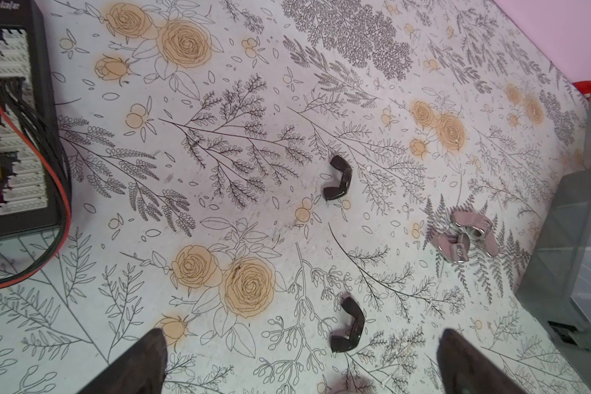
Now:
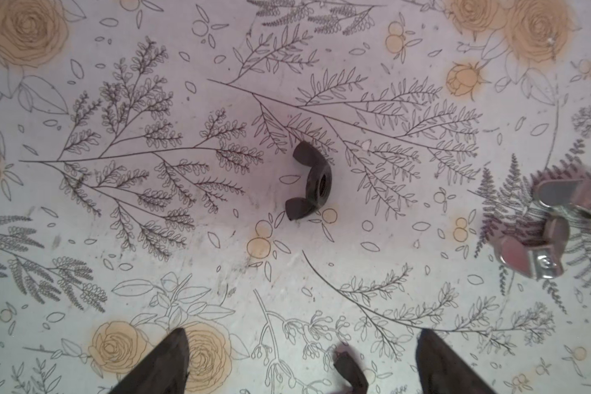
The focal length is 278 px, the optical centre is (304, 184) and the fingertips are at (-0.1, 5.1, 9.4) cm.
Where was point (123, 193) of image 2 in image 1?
[223, 158]
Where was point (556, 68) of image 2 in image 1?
[459, 155]
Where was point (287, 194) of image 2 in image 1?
[324, 184]
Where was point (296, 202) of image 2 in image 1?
[332, 189]
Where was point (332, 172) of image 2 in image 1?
[350, 179]
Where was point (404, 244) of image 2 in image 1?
[386, 232]
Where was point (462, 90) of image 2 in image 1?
[417, 152]
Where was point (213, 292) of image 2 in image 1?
[269, 238]
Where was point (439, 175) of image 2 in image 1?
[405, 195]
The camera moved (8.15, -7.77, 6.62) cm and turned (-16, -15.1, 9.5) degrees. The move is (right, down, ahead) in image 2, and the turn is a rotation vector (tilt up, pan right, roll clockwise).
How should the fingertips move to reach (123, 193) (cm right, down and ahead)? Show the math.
In image 1: (223, 158)
Lens distortion: small
Without the rotation = (223, 158) rotated by (16, 15.1, -9.5) degrees = (286, 87)
Shift in x = 286 - 123 = 163 px
Pixels from centre = 286 - 304 = -18 px
Depth = (focal length * move right - pixels from centre * move ahead) / shift = (278 * 8.15 - (-18) * 6.62) / 163 = (2265.7 - (-119.16)) / 163 = 2384.86 / 163 = 14.6 cm
Right of the camera = (x - centre x) * depth / focal length = (123 - 304) * 14.6 / 278 = -9.5 cm
Down from the camera = (y - centre y) * depth / focal length = (193 - 184) * 14.6 / 278 = 0.5 cm
From the fingertips = (right, down, depth) - fingertips = (-9.5, 0.5, 14.6) - (-0.1, 5.1, 9.4) = (-9.4, -4.6, 5.2) cm
Between the fingers? no
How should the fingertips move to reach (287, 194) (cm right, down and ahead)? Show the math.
In image 1: (324, 184)
Lens distortion: small
Without the rotation = (324, 184) rotated by (16, 15.1, -9.5) degrees = (396, 92)
Shift in x = 396 - 287 = 109 px
Pixels from centre = 396 - 304 = 92 px
Depth = (focal length * move right - pixels from centre * move ahead) / shift = (278 * 8.15 - 92 * 6.62) / 109 = (2265.7 - 609.04) / 109 = 1656.66 / 109 = 15.2 cm
Right of the camera = (x - centre x) * depth / focal length = (287 - 304) * 15.2 / 278 = -0.9 cm
Down from the camera = (y - centre y) * depth / focal length = (194 - 184) * 15.2 / 278 = 0.5 cm
From the fingertips = (right, down, depth) - fingertips = (-0.9, 0.5, 15.2) - (-0.1, 5.1, 9.4) = (-0.8, -4.6, 5.8) cm
Between the fingers? no
